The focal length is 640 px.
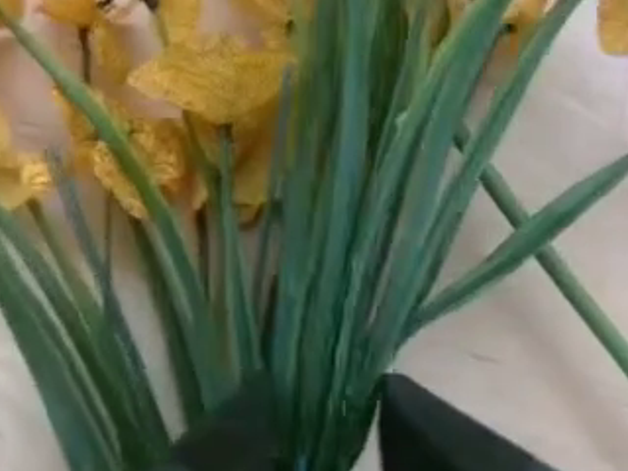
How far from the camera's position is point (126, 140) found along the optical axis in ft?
0.430

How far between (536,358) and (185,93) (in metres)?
0.107

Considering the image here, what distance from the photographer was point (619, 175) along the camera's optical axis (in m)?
0.196

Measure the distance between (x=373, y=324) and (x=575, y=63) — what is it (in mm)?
136

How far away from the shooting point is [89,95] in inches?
5.32

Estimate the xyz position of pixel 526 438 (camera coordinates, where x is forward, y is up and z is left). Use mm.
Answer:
(153, -49, -51)

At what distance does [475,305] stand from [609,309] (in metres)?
0.041

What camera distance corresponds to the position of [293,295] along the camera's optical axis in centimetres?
12.2

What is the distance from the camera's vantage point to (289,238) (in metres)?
0.128

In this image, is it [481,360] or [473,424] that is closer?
[473,424]

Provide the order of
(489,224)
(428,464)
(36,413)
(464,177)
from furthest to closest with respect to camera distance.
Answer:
(489,224) → (464,177) → (36,413) → (428,464)

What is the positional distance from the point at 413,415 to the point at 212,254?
62 millimetres

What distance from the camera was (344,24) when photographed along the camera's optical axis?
0.137m

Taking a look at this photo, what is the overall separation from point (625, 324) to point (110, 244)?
0.447 feet

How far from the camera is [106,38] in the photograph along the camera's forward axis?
14.5 cm

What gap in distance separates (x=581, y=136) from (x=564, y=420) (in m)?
0.087

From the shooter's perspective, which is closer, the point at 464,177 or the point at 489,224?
the point at 464,177

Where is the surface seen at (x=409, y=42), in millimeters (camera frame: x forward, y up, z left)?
(138, 40, -20)

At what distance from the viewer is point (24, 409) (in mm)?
122

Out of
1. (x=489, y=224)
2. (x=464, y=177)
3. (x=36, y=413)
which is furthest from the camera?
(x=489, y=224)

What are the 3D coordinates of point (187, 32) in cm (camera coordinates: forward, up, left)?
(14.2, 4.5, 2.8)

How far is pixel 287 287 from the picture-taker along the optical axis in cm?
12.4

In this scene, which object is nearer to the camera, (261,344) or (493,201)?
(261,344)
